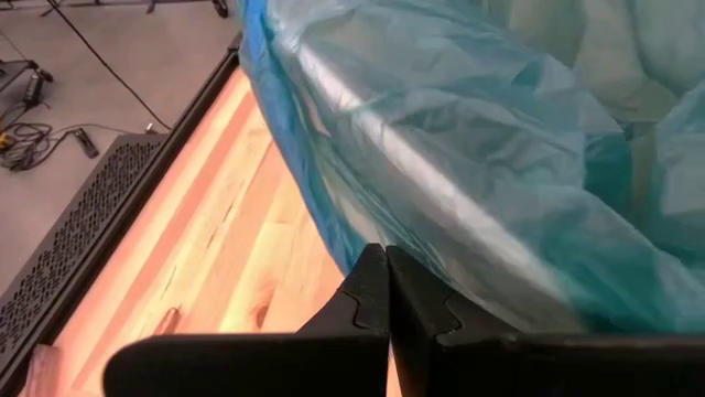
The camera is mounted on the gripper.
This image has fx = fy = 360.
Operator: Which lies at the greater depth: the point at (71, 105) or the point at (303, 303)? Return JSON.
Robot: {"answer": "point at (71, 105)"}
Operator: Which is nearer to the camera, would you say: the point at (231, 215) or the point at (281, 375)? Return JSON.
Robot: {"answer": "point at (281, 375)"}
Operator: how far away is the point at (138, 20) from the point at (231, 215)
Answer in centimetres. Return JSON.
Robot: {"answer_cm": 313.3}
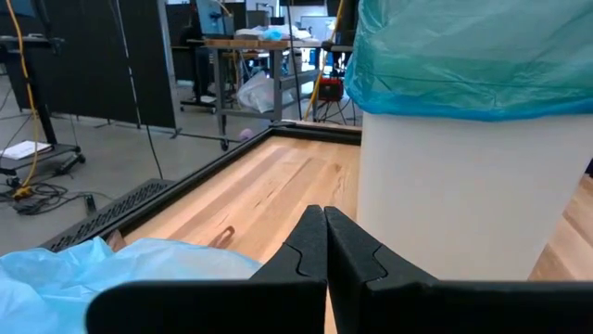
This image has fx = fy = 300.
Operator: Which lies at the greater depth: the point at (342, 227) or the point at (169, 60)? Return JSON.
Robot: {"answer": "point at (169, 60)"}
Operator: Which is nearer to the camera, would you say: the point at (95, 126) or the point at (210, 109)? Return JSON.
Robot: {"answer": "point at (95, 126)"}
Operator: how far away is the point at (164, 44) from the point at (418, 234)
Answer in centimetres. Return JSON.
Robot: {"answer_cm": 348.8}
